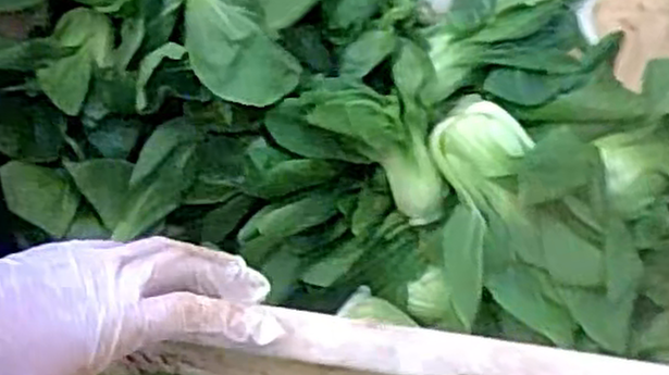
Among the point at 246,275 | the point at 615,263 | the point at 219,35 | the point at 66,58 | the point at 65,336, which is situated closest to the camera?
the point at 65,336

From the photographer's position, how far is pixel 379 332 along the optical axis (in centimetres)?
39.6

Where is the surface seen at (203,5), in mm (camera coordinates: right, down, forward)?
(-101, -140, 634)

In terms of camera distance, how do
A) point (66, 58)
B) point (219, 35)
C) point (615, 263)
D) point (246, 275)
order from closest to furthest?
point (246, 275), point (615, 263), point (219, 35), point (66, 58)

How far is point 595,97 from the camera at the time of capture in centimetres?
63.5

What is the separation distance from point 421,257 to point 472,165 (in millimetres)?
94

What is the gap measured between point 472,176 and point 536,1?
6.52 inches

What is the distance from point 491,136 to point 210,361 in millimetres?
282

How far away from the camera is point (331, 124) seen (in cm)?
59.0

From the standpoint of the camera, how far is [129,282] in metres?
0.378

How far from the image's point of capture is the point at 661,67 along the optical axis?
2.315 feet

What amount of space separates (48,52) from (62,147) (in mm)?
95

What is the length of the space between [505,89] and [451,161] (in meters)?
0.093

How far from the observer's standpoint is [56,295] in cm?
36.6

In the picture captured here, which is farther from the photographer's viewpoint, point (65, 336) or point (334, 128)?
point (334, 128)

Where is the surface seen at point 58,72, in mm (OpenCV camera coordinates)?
(-236, -98, 700)

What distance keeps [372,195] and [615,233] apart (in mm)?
187

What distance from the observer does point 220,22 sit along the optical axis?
62.8 centimetres

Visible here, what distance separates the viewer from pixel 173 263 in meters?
0.388

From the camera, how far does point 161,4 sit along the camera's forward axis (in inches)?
25.57

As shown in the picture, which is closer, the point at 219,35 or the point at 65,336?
the point at 65,336

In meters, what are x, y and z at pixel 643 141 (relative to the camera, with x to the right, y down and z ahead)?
(0.240, -0.035, 0.638)

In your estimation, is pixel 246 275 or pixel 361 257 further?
pixel 361 257
